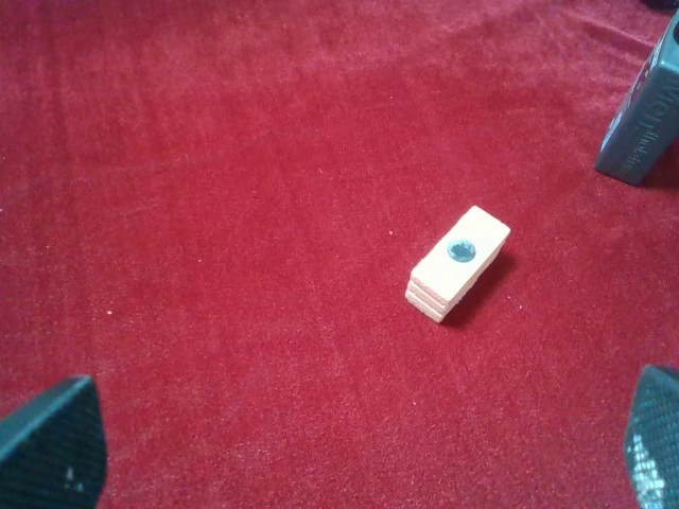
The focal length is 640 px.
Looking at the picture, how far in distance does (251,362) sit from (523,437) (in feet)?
0.520

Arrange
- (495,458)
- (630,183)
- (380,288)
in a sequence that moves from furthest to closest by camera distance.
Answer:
1. (630,183)
2. (380,288)
3. (495,458)

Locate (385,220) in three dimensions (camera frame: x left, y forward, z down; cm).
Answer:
(-3.1, 43.1, -2.1)

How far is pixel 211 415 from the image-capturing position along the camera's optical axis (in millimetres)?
358

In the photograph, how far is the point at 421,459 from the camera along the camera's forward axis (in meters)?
0.352

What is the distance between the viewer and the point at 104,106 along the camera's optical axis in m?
0.470

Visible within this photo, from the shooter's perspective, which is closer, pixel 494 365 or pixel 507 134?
pixel 494 365

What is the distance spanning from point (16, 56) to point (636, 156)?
0.452 metres

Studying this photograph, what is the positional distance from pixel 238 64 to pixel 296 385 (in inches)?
10.29

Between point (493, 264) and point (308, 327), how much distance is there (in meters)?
0.127

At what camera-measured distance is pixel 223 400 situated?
14.27 inches

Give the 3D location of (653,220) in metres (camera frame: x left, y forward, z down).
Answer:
(-0.213, 0.442, -0.021)

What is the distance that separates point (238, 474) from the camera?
34.3cm

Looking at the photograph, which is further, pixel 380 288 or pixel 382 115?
pixel 382 115

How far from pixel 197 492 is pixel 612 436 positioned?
8.99 inches

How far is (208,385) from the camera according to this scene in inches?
14.43

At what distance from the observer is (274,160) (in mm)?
452

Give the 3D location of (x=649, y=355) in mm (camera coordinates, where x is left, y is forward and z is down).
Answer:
(-186, 390, 63)

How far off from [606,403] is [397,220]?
16.8 centimetres

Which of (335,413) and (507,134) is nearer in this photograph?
(335,413)

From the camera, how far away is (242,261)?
409 millimetres

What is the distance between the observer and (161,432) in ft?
1.155

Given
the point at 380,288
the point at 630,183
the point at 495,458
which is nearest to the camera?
the point at 495,458
